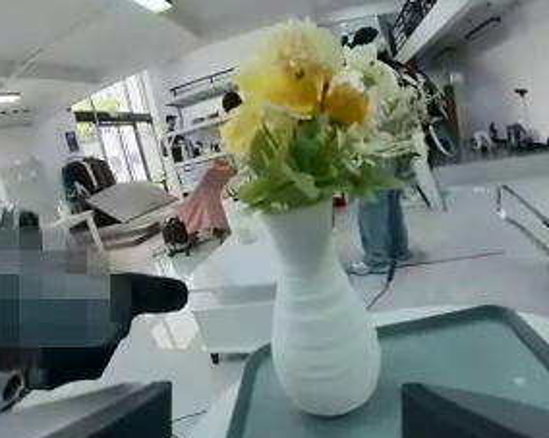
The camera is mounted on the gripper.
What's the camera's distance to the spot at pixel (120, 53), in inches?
146.9 in
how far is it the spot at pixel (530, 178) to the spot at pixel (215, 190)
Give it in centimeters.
412.0 cm
